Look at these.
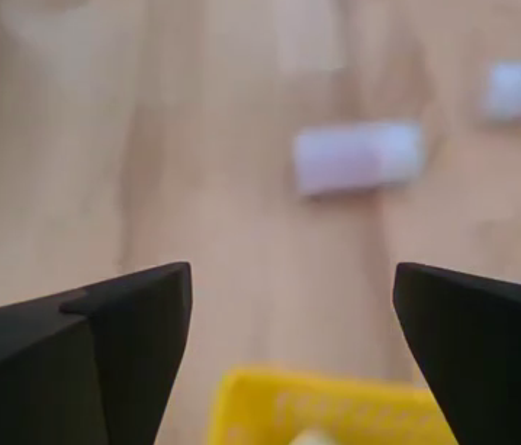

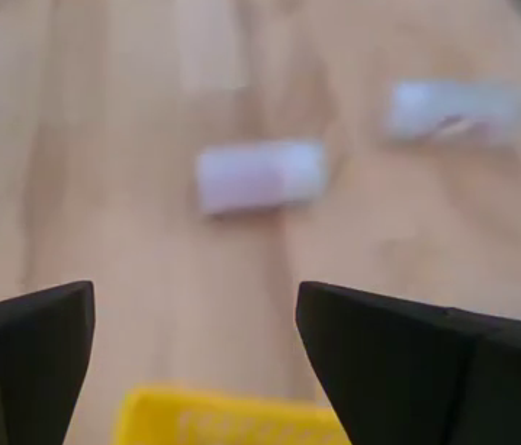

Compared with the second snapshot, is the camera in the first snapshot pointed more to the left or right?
Left
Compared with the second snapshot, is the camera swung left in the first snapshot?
Yes
